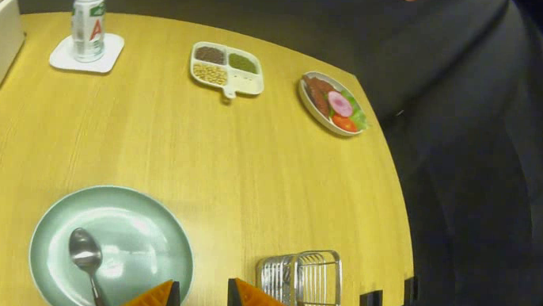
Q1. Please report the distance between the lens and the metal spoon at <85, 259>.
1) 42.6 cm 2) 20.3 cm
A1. 2) 20.3 cm

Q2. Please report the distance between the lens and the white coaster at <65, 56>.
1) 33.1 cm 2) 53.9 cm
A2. 1) 33.1 cm

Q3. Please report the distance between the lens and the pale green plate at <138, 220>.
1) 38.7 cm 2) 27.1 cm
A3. 2) 27.1 cm

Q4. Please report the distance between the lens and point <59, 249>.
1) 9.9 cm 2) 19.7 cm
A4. 2) 19.7 cm

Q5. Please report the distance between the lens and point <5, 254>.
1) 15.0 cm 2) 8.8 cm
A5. 1) 15.0 cm

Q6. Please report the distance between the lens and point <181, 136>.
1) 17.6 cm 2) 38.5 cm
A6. 2) 38.5 cm

